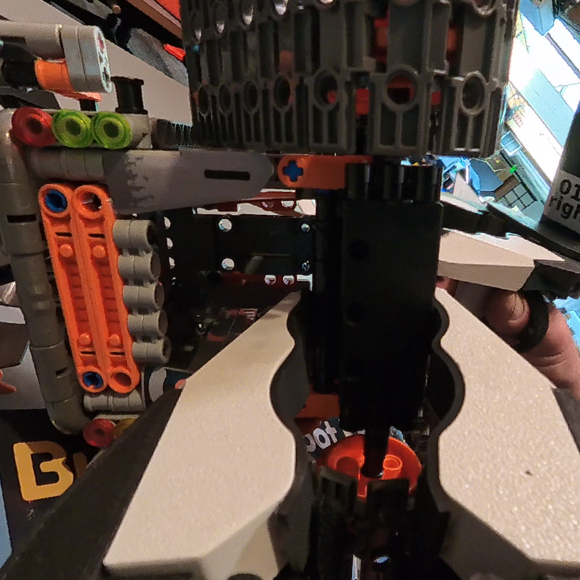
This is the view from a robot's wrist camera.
Checking: how far is the spot at <550, 283> from the spot at <263, 502>, in inches? Answer: 7.3
nearer the camera? the spot at <452, 436> or the spot at <363, 358> Answer: spot at <452, 436>
Do you think the spot at <550, 283> or the spot at <263, 502> is closer to the camera? Answer: spot at <263, 502>
What's the camera's distance to the spot at <383, 500>, in inches? Answer: 4.4
Distance from the spot at <383, 500> to the spot at <363, 358>, in inches? Answer: 1.5
